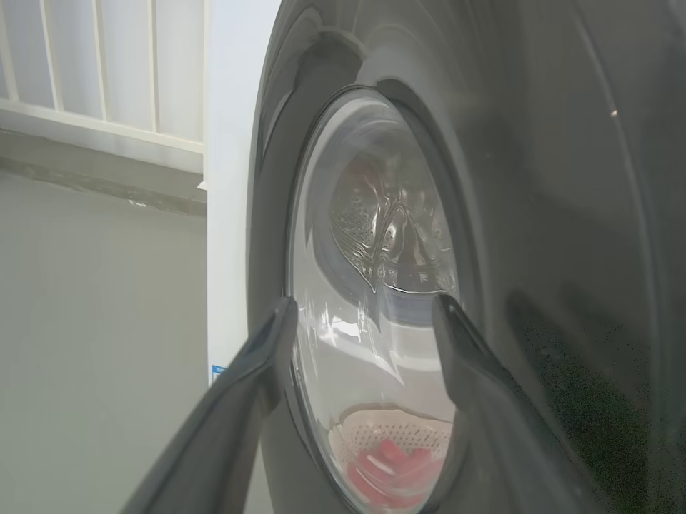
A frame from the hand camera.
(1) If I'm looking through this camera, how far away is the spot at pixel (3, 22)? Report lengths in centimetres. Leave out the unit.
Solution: 96.3
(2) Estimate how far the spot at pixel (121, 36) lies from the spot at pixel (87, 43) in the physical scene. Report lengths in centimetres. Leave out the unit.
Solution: 10.7
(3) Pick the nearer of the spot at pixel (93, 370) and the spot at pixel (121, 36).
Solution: spot at pixel (93, 370)
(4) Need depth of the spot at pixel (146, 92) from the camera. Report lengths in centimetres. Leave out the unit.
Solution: 106.3
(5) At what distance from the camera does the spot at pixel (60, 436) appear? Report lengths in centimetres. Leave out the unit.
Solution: 58.0
